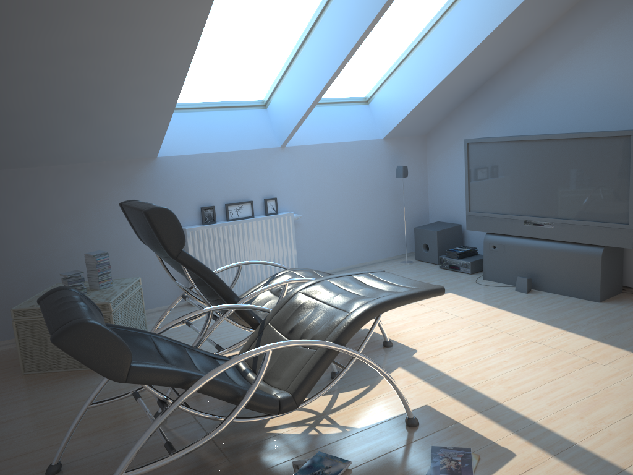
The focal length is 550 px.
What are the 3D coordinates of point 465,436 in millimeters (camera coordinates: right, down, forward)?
(769, 1028, 2836)

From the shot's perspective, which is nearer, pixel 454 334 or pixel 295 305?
pixel 295 305

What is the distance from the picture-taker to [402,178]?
21.3ft

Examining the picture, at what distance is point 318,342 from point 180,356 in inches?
28.9

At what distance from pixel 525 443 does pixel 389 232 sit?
4.22 metres

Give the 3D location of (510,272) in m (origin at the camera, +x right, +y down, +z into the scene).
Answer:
(1.92, 0.34, 5.41)

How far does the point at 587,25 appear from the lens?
4.92 m

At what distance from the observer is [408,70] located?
603 cm

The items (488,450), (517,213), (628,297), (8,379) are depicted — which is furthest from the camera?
(517,213)

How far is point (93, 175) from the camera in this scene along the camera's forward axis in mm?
4985

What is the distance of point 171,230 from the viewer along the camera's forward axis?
319cm

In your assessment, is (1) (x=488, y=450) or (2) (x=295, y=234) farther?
(2) (x=295, y=234)

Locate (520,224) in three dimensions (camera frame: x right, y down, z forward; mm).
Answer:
(1961, -122, 5279)

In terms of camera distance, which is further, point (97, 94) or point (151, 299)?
point (151, 299)

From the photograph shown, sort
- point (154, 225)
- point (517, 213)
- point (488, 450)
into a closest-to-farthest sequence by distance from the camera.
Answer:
point (488, 450)
point (154, 225)
point (517, 213)

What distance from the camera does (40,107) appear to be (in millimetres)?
3983

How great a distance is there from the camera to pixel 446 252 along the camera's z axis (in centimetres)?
619

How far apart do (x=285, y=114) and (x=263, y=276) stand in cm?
172

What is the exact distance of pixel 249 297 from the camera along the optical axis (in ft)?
11.4

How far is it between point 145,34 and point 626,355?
151 inches

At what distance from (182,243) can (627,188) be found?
3546mm

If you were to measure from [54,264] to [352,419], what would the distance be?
3221 millimetres

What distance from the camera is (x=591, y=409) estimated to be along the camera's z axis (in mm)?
3003
